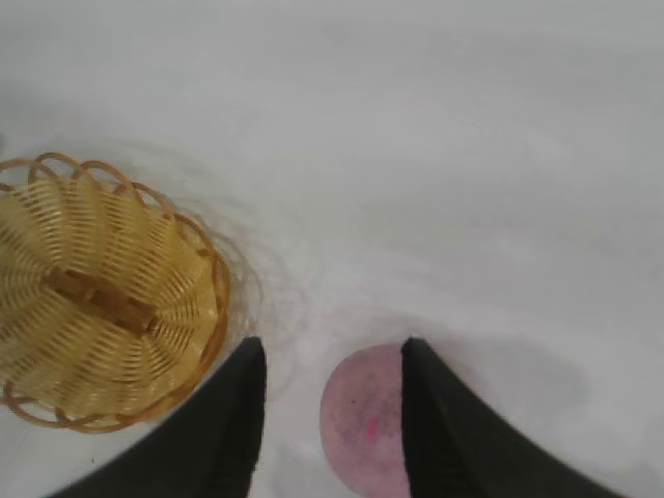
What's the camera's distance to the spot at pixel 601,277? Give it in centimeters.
Approximately 24.0 centimeters
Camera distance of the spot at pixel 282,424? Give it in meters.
Approximately 0.255 meters
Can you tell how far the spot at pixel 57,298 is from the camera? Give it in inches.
Approximately 11.8 inches
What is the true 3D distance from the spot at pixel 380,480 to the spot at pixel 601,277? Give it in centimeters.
Approximately 13.1 centimeters
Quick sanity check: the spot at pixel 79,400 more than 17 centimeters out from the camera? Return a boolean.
True
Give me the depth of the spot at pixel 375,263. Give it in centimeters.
Approximately 27.0 centimeters
